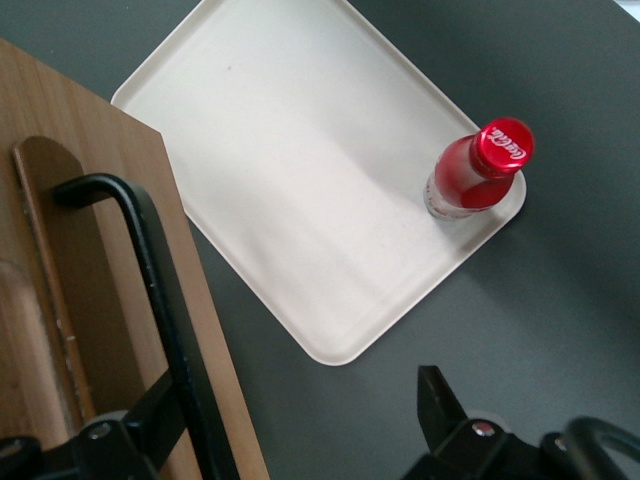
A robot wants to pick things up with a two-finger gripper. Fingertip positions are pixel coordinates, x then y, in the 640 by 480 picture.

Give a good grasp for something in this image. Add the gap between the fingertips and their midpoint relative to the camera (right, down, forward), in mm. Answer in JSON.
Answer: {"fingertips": [[455, 126], [508, 198]], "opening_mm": 51, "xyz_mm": [90, -45, 219]}

